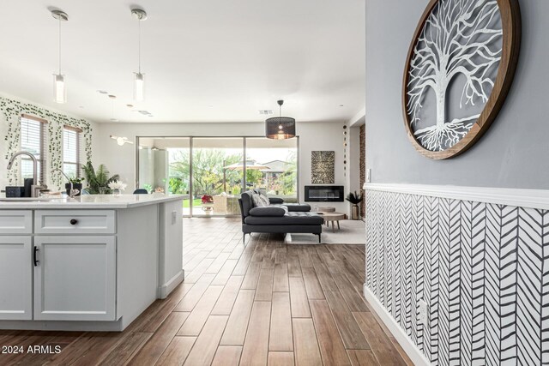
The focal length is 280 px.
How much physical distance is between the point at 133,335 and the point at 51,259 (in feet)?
2.48

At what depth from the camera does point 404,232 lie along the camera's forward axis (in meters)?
1.79

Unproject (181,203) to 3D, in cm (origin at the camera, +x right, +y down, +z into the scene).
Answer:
(-99, 22, 295)

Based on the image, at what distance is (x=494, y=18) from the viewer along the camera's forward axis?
1051 millimetres

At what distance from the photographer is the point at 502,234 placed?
1002 mm

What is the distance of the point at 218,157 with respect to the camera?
8.21 m

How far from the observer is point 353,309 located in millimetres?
2250

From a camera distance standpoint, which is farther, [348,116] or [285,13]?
[348,116]

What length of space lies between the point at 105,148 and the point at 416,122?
874 cm

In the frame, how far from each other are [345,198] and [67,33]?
6.85 m

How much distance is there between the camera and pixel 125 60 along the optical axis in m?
3.93

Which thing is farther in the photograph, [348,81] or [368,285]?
[348,81]

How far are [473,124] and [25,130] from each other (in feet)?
25.4

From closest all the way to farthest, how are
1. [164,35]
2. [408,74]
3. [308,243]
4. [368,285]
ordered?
[408,74] < [368,285] < [164,35] < [308,243]

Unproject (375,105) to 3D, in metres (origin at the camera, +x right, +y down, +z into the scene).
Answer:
(0.86, -0.66, 2.37)

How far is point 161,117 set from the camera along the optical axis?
7.39m

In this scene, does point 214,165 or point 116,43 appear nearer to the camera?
point 116,43

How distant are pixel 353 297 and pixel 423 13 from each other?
86.6 inches

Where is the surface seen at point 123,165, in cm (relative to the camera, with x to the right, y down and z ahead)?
(-445, -53, 812)

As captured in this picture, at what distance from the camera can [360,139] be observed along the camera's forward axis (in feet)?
25.4

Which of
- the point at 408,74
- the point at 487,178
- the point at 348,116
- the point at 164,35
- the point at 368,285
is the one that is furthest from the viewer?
the point at 348,116

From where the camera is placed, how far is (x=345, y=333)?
190 cm

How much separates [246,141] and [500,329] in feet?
24.7
